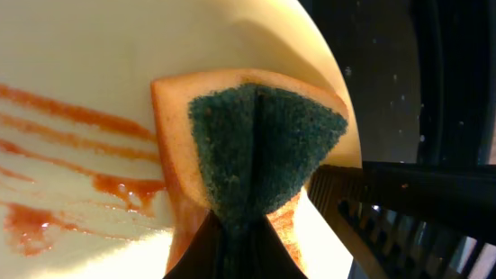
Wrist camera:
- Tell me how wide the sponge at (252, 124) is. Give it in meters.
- about 0.052 m
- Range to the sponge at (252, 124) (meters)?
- about 0.081 m
